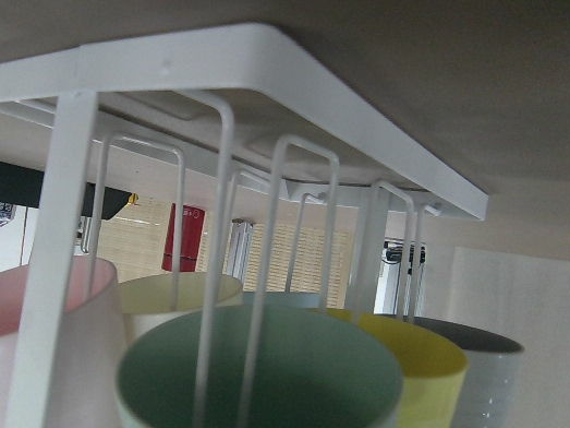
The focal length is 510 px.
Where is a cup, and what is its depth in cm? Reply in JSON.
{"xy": [327, 382], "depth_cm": 17.7}
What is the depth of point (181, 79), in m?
0.12
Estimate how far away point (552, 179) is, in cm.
21.7
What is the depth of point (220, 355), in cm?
18.3
